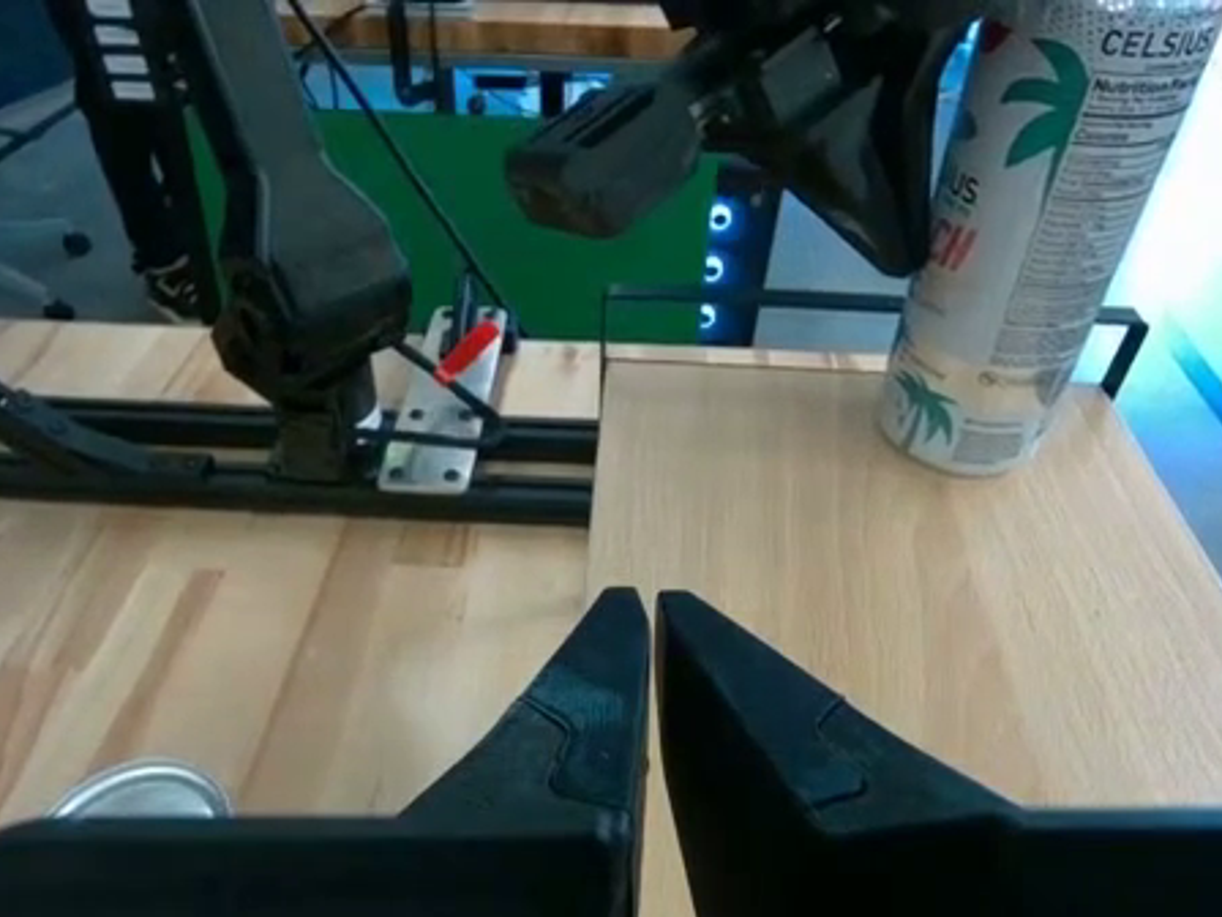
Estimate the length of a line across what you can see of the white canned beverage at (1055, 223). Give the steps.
Physical size ≈ 5.6 cm
Endpoints: (941, 174), (1122, 252)
Apparent size = √((1122 - 941)² + (252 - 174)²) = 197 px
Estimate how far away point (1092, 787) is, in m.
0.22
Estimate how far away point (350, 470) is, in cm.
49.7
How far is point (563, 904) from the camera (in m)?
0.04
